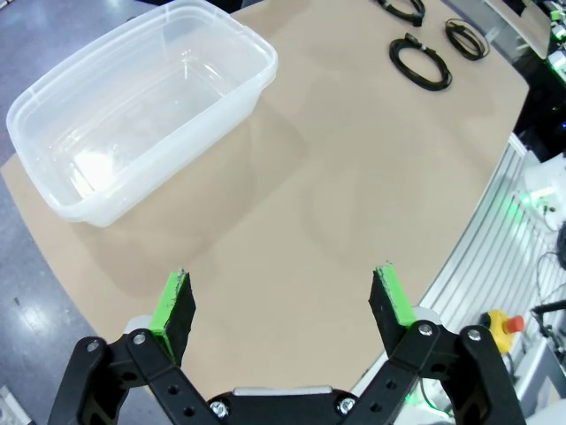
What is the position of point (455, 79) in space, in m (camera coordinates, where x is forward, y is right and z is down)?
(0.627, 0.403, -0.323)

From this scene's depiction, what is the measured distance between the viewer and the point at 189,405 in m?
0.070

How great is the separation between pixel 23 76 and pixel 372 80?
198.3 cm

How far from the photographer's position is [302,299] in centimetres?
40.6

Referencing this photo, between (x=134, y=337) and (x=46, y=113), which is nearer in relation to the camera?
(x=134, y=337)

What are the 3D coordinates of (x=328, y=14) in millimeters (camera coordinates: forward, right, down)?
(599, 100, -443)

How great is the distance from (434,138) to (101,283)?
59.6 centimetres

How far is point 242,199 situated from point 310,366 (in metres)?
0.238

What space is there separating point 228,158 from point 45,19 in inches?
89.52

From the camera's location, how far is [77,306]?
0.342 m

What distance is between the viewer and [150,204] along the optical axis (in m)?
0.402

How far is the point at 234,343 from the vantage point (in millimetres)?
371

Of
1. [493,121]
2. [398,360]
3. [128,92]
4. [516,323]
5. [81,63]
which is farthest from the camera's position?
[493,121]

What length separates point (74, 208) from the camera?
27.0cm

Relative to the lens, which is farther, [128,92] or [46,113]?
[128,92]

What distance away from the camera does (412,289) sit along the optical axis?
44.2 cm

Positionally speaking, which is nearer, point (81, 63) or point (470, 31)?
point (81, 63)

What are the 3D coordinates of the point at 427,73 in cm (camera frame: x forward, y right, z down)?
(60.6, 31.8, -31.7)

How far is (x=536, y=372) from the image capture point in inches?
20.93

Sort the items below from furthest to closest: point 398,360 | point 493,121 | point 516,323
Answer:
point 493,121
point 516,323
point 398,360

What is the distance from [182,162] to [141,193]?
69 mm

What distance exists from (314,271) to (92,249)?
297 mm

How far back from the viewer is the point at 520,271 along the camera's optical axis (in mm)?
685
